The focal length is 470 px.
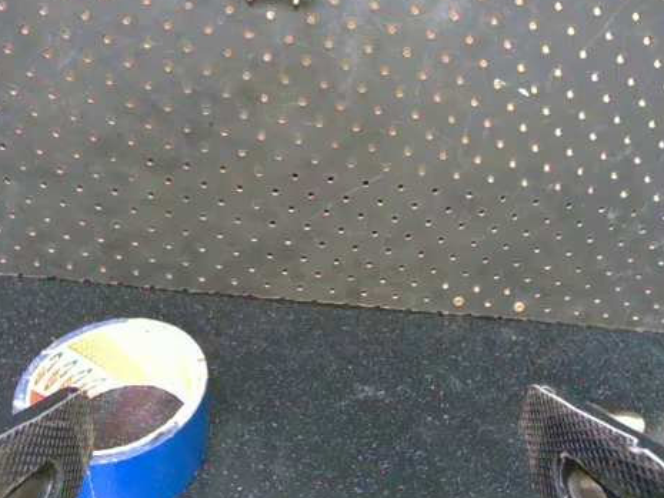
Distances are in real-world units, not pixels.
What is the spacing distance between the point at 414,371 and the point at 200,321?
0.16m

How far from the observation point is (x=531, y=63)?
0.31 metres

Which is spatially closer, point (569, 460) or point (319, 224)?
point (569, 460)

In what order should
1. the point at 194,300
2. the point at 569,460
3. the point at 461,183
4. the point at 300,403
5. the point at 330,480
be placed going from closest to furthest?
the point at 569,460
the point at 330,480
the point at 300,403
the point at 461,183
the point at 194,300

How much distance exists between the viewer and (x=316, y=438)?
271 millimetres

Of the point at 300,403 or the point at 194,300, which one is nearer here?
the point at 300,403

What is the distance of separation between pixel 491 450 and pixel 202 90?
0.957 ft

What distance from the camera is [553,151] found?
0.34 metres

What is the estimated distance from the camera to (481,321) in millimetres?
393

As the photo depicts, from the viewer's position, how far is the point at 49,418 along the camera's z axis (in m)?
0.08

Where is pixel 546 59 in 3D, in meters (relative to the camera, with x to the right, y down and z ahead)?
(0.139, -0.124, 0.311)

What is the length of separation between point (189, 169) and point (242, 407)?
0.552 feet

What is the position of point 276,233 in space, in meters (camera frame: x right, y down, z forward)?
(-0.043, -0.012, 0.354)

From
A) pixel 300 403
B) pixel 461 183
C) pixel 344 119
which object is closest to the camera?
pixel 300 403

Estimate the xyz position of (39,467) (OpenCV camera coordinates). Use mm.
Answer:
(-49, 37, 76)

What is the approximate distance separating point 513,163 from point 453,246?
0.07 meters

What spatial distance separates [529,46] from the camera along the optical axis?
1.006ft

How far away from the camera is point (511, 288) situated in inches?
15.07

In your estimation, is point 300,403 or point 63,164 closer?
point 300,403

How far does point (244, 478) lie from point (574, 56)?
0.33 metres

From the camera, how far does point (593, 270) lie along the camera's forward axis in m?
0.38

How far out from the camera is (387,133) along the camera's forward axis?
325 millimetres

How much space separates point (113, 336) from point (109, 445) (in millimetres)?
59
